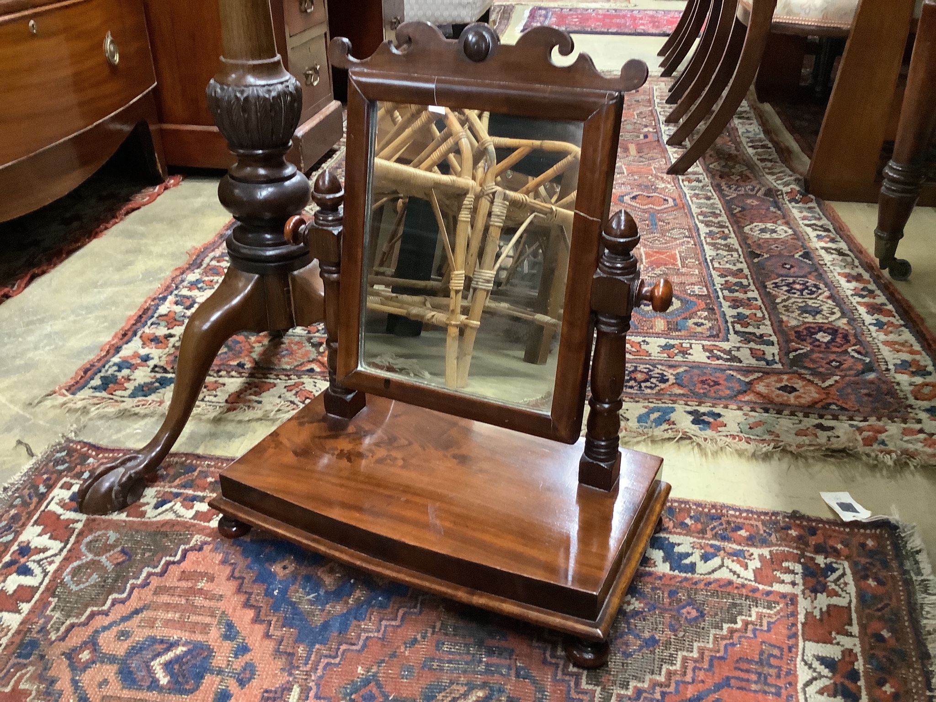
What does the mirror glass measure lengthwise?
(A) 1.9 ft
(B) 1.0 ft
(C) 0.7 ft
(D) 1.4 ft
B
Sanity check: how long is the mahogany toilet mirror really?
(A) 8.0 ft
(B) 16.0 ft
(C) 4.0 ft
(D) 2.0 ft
D
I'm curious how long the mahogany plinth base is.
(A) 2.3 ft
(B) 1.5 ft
B
